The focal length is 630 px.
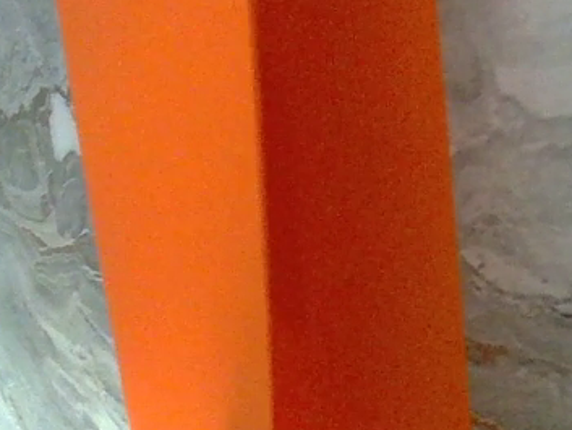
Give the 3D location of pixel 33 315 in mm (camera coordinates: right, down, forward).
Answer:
(-91, 36, 221)

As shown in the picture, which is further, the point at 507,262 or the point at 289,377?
the point at 289,377

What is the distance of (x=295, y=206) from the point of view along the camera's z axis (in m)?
0.10

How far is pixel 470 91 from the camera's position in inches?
2.90

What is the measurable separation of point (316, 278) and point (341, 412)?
22 millimetres

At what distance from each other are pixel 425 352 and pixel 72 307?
0.13 metres

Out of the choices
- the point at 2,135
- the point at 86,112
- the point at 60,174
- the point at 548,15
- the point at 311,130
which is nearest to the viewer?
the point at 548,15

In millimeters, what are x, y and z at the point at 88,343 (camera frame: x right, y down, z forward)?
(-59, 38, 184)

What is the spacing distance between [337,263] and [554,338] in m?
0.03

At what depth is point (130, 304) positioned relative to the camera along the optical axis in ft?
0.45

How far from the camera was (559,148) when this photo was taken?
6.7 centimetres

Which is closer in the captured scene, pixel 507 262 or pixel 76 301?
pixel 507 262

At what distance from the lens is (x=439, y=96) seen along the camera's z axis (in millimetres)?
76

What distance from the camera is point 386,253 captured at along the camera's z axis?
0.284 feet

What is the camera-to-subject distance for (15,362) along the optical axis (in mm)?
257

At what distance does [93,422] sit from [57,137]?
0.305 ft

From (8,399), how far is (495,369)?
26.3 centimetres

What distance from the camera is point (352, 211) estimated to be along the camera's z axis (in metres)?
0.09

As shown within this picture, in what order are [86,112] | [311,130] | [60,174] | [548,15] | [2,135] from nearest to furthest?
[548,15]
[311,130]
[86,112]
[60,174]
[2,135]

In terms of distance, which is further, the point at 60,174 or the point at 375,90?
the point at 60,174

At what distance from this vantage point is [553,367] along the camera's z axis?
0.07 metres

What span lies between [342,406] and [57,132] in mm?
110

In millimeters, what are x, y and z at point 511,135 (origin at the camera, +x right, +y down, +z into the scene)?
(24, -9, 71)
